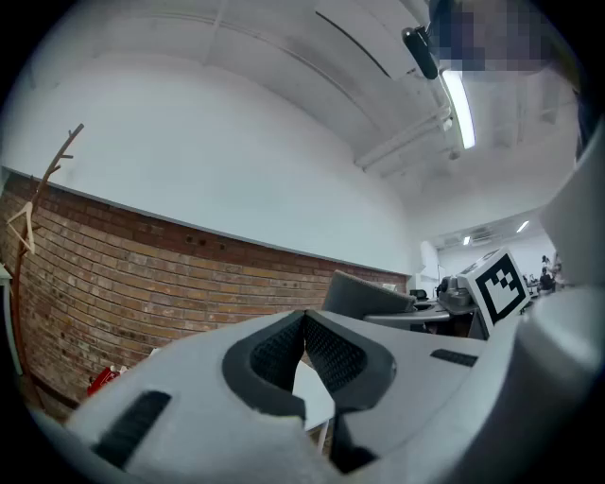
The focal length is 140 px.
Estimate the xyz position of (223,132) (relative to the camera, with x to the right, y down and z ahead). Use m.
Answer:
(-0.545, -0.749, 0.771)

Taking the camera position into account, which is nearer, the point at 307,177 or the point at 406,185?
the point at 307,177

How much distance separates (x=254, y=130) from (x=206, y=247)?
0.94 metres

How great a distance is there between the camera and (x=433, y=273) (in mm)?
3274

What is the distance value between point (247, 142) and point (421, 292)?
10.671 feet

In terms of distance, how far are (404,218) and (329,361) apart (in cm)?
325.9

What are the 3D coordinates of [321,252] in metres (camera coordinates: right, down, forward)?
(0.142, 0.087, 1.046)

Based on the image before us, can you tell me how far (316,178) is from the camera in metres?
1.20

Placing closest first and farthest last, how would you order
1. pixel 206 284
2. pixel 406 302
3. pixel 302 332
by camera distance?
pixel 302 332, pixel 406 302, pixel 206 284

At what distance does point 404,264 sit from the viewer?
6.762 ft

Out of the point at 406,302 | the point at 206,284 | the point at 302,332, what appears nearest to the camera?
the point at 302,332

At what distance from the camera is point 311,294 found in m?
1.08

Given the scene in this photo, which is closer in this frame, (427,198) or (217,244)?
(217,244)

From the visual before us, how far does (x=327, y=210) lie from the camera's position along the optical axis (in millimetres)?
1188

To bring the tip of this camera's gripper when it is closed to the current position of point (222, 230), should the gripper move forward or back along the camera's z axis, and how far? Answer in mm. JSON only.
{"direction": "forward", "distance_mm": 574}

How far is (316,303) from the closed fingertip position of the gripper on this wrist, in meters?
1.08

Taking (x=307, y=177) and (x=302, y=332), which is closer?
(x=302, y=332)

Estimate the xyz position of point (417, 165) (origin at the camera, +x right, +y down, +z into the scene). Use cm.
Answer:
(203.0, -133.6, 195.3)

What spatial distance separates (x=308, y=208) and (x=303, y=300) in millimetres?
699

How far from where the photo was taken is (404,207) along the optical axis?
2.73 meters

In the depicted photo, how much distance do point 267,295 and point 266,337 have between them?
2.967ft

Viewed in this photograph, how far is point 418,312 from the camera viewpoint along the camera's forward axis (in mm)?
132

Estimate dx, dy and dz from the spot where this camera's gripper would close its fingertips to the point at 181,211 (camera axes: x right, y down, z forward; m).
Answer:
(-0.604, -0.202, 0.466)

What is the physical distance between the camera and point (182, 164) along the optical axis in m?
0.60

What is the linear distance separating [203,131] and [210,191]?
47.2 centimetres

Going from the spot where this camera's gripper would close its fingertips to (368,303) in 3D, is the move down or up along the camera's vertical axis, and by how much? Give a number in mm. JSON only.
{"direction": "down", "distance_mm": 26}

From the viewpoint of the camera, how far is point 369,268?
64.13 inches
